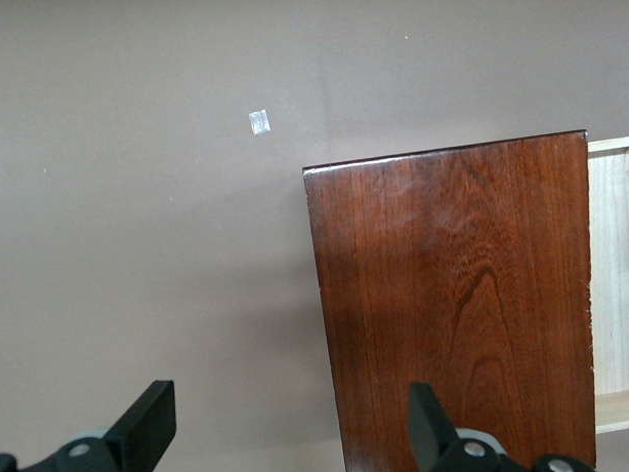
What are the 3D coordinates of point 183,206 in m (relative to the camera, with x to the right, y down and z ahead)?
(-0.188, -0.042, 0.572)

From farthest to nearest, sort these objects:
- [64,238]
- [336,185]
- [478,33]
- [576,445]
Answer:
1. [64,238]
2. [478,33]
3. [576,445]
4. [336,185]

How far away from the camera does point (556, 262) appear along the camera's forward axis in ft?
1.201

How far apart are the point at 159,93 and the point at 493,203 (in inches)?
17.87

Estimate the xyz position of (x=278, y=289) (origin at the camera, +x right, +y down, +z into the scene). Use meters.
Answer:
(-0.054, 0.080, 0.590)

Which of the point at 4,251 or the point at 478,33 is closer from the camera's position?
the point at 478,33

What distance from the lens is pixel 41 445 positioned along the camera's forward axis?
628 millimetres

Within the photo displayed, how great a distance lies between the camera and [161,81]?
21.54 inches

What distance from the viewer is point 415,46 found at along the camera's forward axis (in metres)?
0.539

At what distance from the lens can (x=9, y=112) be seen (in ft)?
1.817

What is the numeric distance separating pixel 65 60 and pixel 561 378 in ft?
2.345

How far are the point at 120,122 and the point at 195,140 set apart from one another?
10.7cm

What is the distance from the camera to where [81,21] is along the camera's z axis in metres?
0.536

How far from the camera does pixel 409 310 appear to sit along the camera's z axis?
1.226 ft

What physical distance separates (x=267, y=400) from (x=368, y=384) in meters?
0.285

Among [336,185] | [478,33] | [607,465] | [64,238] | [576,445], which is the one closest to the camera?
[336,185]

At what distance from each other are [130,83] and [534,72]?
0.555 metres

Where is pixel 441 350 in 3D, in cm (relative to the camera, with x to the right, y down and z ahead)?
(12.2, 11.0, 37.9)

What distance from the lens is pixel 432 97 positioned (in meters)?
0.548

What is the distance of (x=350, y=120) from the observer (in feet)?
1.815

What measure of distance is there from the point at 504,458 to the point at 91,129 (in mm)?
617

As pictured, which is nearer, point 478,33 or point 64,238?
point 478,33

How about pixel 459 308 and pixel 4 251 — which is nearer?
pixel 459 308
